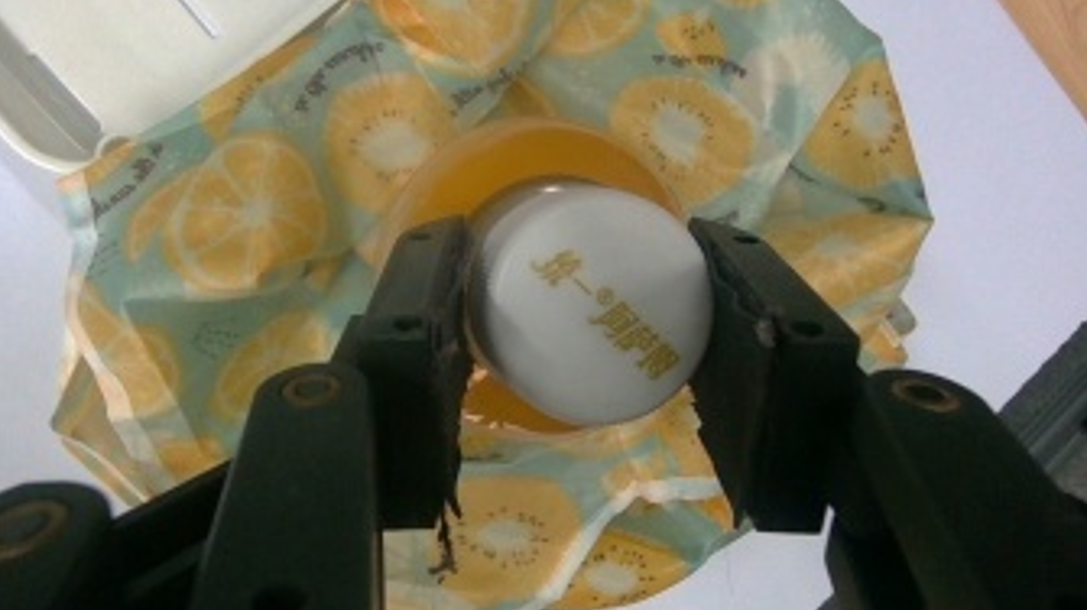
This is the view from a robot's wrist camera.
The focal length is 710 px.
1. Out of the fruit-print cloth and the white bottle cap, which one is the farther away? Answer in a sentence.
The fruit-print cloth, it's more distant.
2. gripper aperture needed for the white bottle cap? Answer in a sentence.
It measures about 32mm.
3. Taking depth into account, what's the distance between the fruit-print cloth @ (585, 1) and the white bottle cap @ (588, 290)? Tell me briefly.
roughly 181mm
